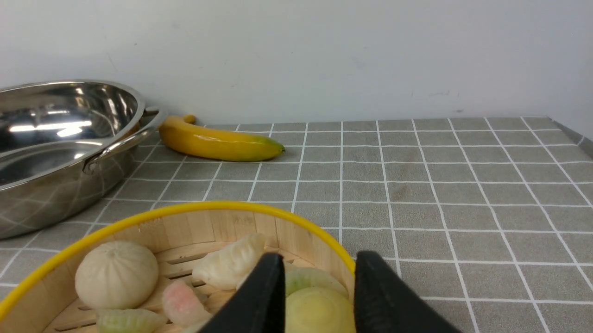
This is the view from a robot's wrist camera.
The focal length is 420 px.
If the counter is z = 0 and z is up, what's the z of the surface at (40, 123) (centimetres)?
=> Roughly 3.9 cm
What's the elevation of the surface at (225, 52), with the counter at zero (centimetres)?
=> Roughly 10.5 cm
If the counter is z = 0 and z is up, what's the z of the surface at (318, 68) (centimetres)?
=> Roughly 7.8 cm
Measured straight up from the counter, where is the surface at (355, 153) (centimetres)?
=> Roughly 0.0 cm
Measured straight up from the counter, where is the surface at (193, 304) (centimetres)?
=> Roughly 2.8 cm
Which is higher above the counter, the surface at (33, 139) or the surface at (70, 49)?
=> The surface at (70, 49)
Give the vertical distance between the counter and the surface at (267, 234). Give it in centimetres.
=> Roughly 2.4 cm
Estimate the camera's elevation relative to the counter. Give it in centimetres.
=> Roughly 25.0 cm
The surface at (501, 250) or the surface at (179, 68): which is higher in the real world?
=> The surface at (179, 68)
